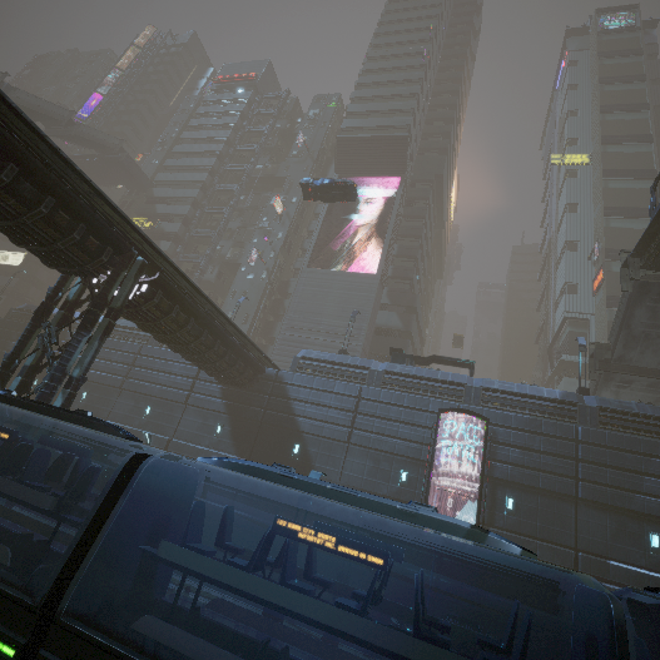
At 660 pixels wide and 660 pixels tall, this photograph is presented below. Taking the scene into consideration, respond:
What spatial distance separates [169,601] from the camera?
29.2ft

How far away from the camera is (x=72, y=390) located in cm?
1523

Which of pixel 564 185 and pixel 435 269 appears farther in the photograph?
pixel 435 269

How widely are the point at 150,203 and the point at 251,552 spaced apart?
5756cm

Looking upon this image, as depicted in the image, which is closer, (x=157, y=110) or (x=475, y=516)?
(x=475, y=516)

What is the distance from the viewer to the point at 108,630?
25.8 feet

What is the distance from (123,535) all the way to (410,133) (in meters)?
51.2

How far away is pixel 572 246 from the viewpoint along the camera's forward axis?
156 ft

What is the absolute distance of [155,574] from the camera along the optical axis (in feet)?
28.5

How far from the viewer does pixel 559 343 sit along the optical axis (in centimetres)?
4783

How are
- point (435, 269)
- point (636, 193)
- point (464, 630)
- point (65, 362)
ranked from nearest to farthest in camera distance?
point (464, 630) → point (65, 362) → point (636, 193) → point (435, 269)

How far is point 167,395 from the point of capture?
2910 centimetres

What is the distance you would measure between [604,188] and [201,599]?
5560 centimetres

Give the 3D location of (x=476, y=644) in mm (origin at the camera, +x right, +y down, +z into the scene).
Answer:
(2339, 4989, 6654)

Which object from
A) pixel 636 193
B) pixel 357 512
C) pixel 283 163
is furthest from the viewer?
pixel 283 163

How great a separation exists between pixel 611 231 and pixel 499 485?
122ft

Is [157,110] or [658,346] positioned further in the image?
[157,110]

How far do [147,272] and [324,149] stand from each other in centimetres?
4611

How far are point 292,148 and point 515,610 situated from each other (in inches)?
2383

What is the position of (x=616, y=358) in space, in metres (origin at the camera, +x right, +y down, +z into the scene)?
(18.22, 1.78, 25.39)

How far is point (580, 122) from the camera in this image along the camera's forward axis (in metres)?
55.1

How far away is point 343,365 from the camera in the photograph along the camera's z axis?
27.2 meters

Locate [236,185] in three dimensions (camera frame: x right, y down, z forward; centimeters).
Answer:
(-1289, -1988, 5417)
